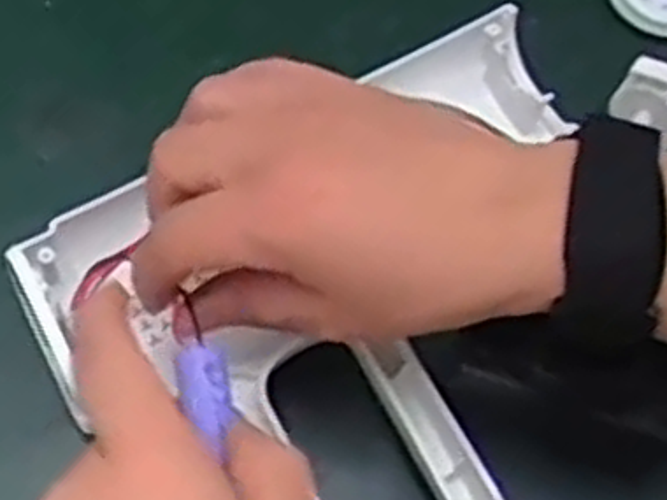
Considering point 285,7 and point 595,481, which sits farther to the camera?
point 285,7

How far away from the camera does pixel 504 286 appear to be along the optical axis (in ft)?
1.06

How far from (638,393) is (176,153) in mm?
151

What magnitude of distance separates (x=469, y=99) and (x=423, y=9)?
0.06 meters

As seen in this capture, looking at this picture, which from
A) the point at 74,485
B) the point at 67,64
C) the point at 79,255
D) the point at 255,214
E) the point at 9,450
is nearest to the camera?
the point at 74,485

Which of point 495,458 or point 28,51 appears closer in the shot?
point 495,458

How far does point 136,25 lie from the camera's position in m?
0.47

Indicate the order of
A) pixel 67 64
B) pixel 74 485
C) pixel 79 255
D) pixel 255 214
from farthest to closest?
pixel 67 64 > pixel 79 255 > pixel 255 214 > pixel 74 485

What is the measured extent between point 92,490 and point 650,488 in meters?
0.20

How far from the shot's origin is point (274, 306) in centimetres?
34.8

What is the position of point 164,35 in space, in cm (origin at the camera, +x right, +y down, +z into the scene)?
(-6.5, -8.3, 46.9)

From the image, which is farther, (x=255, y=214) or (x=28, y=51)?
(x=28, y=51)

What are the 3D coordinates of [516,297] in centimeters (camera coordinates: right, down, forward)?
(5.0, 1.3, 32.8)

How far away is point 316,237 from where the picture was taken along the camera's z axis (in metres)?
0.31

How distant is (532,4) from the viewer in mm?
490

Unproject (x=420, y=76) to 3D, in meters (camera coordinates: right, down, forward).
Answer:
(0.033, -0.065, 0.455)

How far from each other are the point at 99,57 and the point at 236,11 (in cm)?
5.8

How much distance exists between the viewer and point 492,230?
1.048 feet

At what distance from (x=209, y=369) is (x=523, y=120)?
0.18m

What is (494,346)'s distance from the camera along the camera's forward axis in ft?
1.17

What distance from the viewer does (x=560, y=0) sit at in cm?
49.0

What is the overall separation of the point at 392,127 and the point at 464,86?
0.424ft

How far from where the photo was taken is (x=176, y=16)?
0.47 meters
